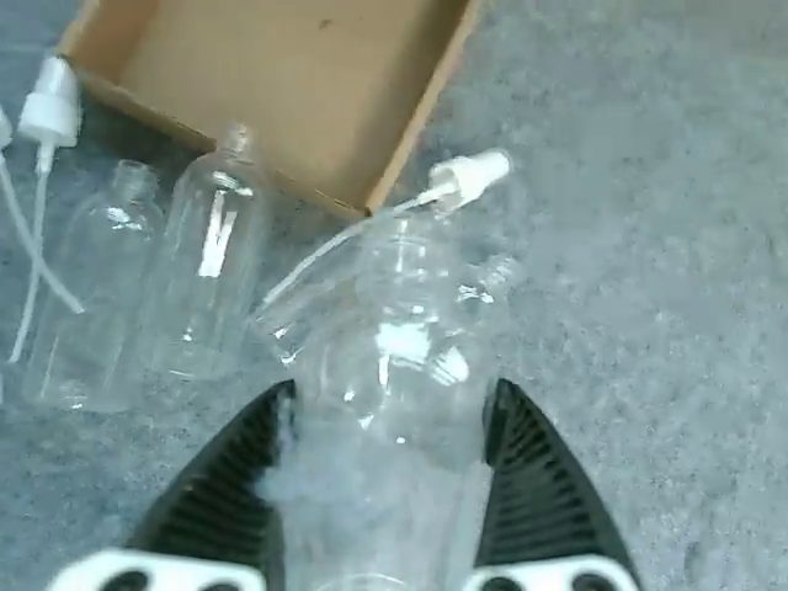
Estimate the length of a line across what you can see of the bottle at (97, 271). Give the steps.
Physical size ≈ 11.5 cm
Endpoints: (74, 408), (115, 168)
Apparent size = √((115 − 74)² + (408 − 168)²) = 243 px
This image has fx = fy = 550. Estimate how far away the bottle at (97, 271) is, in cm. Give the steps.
Depth = focal length × physical size / apparent size = 550 × 11.5 / 243 = 26.0 cm
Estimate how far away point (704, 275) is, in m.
0.317
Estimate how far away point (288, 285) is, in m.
0.278
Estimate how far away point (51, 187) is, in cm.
26.4
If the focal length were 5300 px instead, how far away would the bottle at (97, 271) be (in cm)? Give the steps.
Depth = focal length × physical size / apparent size = 5300 × 11.5 / 243 = 250.8 cm
